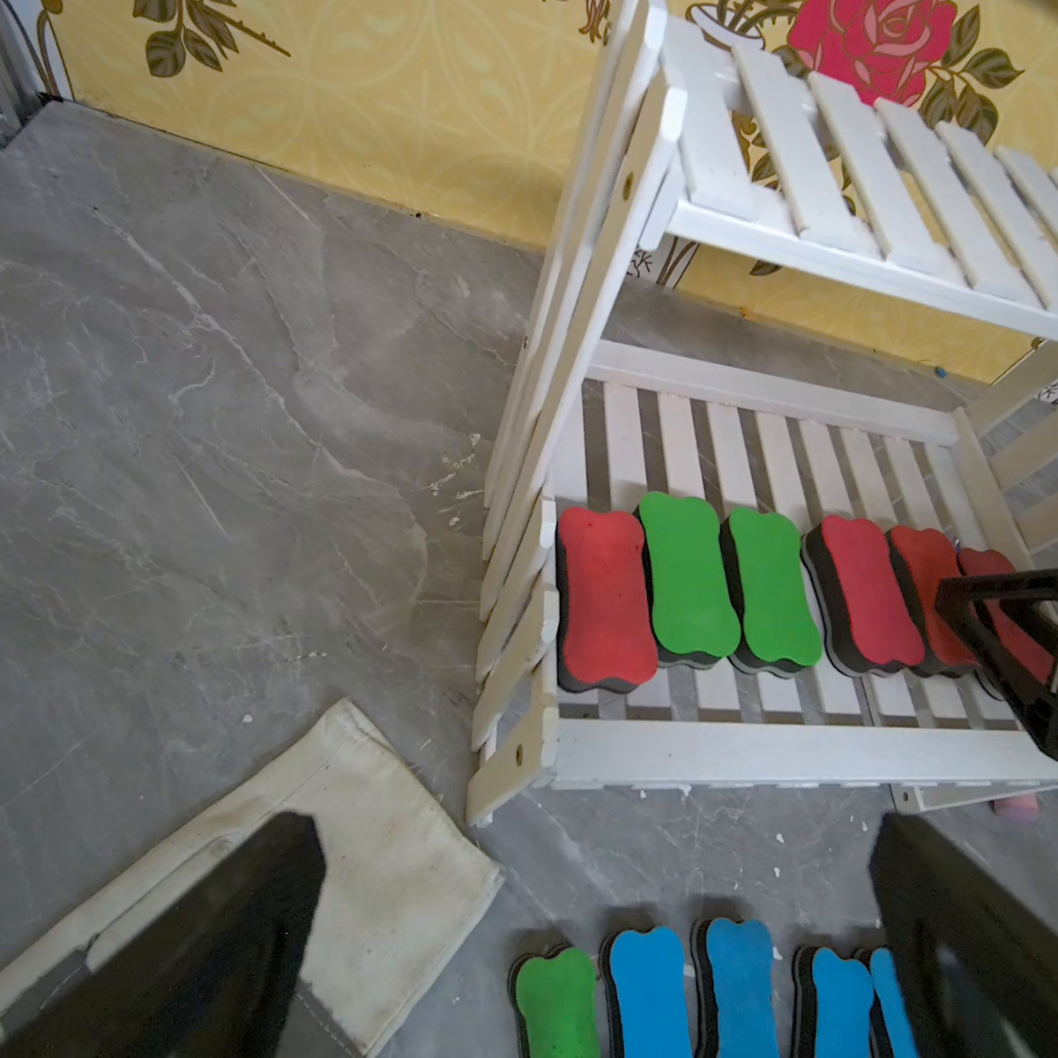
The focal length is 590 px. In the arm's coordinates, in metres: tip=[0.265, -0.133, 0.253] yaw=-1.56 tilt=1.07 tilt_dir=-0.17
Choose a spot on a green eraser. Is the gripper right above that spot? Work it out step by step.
Green eraser: at (698, 629)
Spot straight below the gripper: (440, 894)
Gap right in the image ≈ 0.078 m
Gap up in the image ≈ 0.082 m
Image right, in the arm's axes = (cos(yaw), sin(yaw)) = (cos(-1.56), sin(-1.56)) = (0.011, -1.000)
Image up, in the arm's axes = (-sin(yaw), cos(yaw)) = (1.000, 0.011)
Move = gap right * image right + gap up * image up = 0.078 * (0.011, -1.000) + 0.082 * (1.000, 0.011) = (0.083, -0.077) m
New position = tip + move = (0.265, -0.133) + (0.083, -0.077) = (0.348, -0.210) m
Distance to move = sqrt(0.083^2 + (-0.077)^2) = 0.113 m
Lined up (within 0.02 m)? 0.113 >= 0.02, so no
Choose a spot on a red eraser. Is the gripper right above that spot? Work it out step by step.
Red eraser: at (610, 655)
Spot straight below the gripper: (440, 894)
Gap right in the image ≈ 0.040 m
Gap up in the image ≈ 0.069 m
Image right, in the arm's axes = (cos(yaw), sin(yaw)) = (cos(-1.56), sin(-1.56)) = (0.011, -1.000)
Image up, in the arm's axes = (-sin(yaw), cos(yaw)) = (1.000, 0.011)
Move = gap right * image right + gap up * image up = 0.040 * (0.011, -1.000) + 0.069 * (1.000, 0.011) = (0.069, -0.039) m
New position = tip + move = (0.265, -0.133) + (0.069, -0.039) = (0.334, -0.172) m
Distance to move = sqrt(0.069^2 + (-0.039)^2) = 0.079 m
Lined up (within 0.02 m)? 0.079 >= 0.02, so no
